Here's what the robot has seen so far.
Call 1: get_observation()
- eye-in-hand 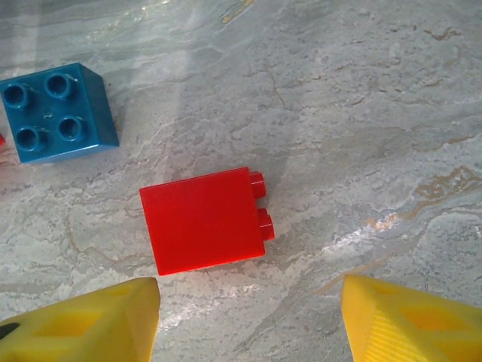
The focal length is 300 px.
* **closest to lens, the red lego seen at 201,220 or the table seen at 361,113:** the red lego
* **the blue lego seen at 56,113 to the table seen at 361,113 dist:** 0.125 m
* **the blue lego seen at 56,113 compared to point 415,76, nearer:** the blue lego seen at 56,113
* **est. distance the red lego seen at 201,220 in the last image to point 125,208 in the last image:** 0.047 m
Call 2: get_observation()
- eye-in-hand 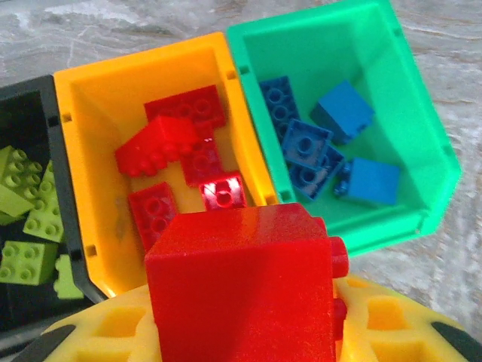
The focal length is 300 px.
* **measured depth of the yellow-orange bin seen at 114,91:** 0.220 m
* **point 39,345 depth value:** 0.056 m
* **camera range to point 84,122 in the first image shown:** 0.110 m
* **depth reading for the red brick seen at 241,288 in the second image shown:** 0.062 m
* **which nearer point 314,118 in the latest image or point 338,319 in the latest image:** point 338,319 in the latest image
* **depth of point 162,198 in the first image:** 0.104 m
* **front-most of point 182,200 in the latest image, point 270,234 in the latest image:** point 270,234 in the latest image
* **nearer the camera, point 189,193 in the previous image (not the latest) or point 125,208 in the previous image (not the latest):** point 189,193 in the previous image (not the latest)
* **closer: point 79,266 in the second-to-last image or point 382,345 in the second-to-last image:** point 382,345 in the second-to-last image
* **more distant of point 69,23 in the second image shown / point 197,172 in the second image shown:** point 69,23 in the second image shown
